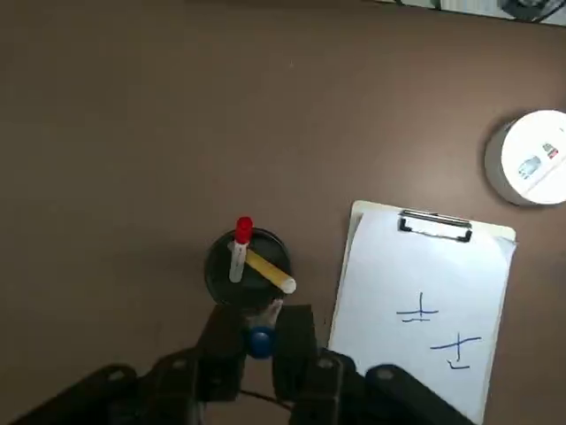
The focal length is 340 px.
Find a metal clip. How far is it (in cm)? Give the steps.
Position in the image: (433, 223)
Edge pixels: (398, 219), (471, 232)
Apparent size = √((471 − 398)² + (232 − 219)²) = 74 px
Real size ≈ 9.9 cm
Depth = focal length × real size / apparent size = 340 × 9.9 / 74 = 45.5 cm
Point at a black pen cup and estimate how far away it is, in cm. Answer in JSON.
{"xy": [248, 271], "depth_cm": 41.7}
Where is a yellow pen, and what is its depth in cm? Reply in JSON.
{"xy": [269, 271], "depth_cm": 35.3}
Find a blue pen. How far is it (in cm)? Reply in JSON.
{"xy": [260, 342], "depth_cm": 12.8}
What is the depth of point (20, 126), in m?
0.435
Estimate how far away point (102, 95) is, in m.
0.438
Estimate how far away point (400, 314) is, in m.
0.447
